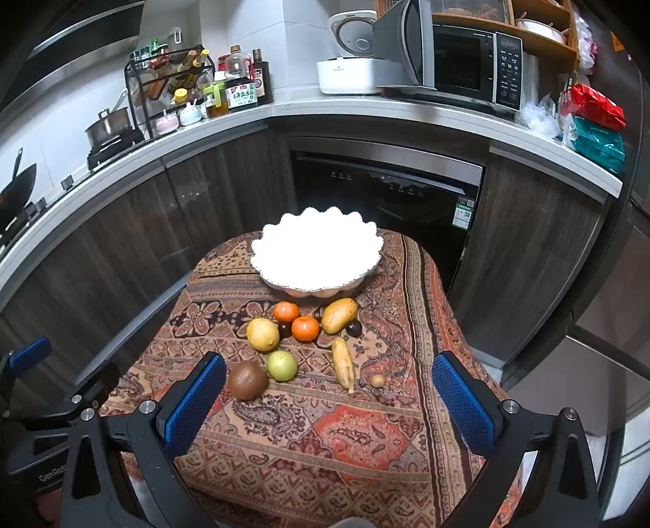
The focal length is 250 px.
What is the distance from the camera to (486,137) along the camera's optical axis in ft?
1.289

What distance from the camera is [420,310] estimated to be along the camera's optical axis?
1.501ft

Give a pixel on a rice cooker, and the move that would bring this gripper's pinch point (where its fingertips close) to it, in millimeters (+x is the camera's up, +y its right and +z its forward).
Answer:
(352,69), offset (765, 81, 512)

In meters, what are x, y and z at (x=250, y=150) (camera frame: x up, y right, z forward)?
(0.400, -0.239, 0.677)

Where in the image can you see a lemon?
(263, 334)

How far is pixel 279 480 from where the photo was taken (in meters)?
0.255

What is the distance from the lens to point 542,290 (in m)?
0.502

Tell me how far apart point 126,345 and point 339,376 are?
62.5cm

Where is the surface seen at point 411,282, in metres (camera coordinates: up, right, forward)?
(-0.006, 0.177, 0.514)

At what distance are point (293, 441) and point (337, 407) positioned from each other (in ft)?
0.276

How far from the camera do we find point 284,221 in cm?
61.2

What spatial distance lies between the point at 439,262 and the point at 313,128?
54.1cm

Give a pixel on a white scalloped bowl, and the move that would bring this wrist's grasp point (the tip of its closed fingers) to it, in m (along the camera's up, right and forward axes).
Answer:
(317,254), offset (0.097, -0.027, 0.466)

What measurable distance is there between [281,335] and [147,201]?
46.5 centimetres

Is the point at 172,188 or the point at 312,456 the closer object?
the point at 312,456

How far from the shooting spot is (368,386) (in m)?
0.363

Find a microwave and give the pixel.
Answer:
[451,61]

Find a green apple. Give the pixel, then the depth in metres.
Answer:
[281,366], 0.359 metres

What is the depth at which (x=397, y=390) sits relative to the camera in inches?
13.66

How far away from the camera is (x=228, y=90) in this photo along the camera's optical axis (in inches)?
23.36

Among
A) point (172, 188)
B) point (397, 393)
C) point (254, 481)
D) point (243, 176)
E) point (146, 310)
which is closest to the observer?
point (254, 481)

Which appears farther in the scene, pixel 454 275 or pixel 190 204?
pixel 454 275

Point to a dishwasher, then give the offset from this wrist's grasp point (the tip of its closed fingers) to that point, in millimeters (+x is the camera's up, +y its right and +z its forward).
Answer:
[386, 191], offset (280, 159, 521)
